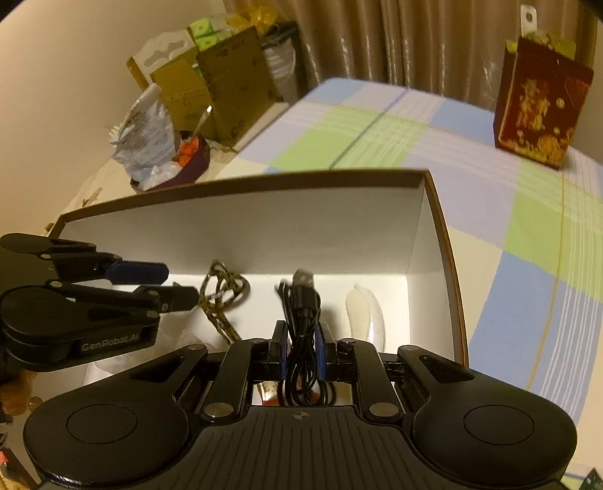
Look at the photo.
**How far into the scene is the leopard-print hair clip seen at (223, 294), counting from the camera? (Unit: cm)**
Around 25.0 cm.

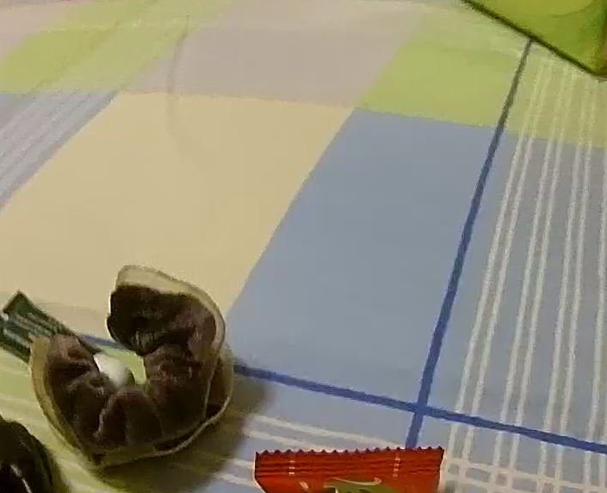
**How far into the scene is the spot at (219, 403), counting from the camera? (Unit: cm)**
Around 19.5 cm.

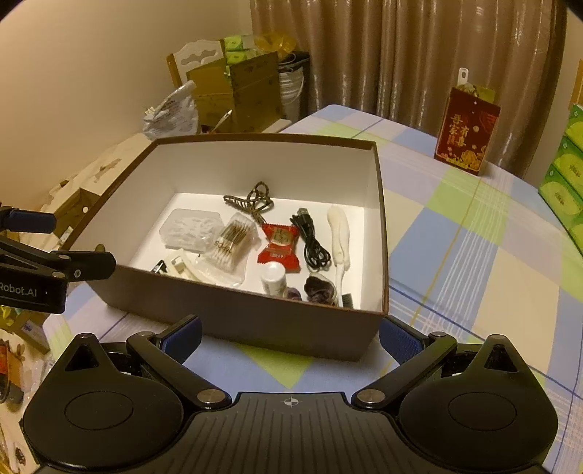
**How far into the scene is the brown box seen at (255, 321), counting from the camera? (Unit: cm)**
Around 22.2 cm.

